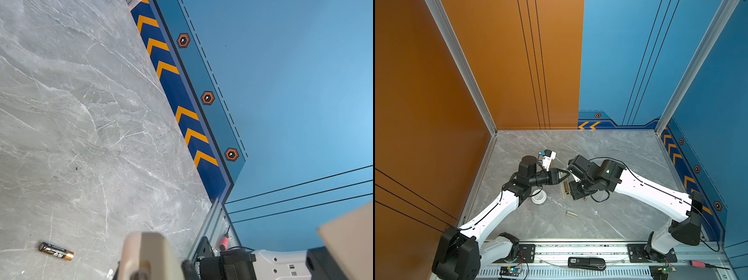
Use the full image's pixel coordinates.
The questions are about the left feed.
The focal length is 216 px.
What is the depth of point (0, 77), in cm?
28.9
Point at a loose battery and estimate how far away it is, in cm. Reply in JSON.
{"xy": [56, 251], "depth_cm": 26.6}
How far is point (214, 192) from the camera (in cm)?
79.4
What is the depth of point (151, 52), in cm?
78.5
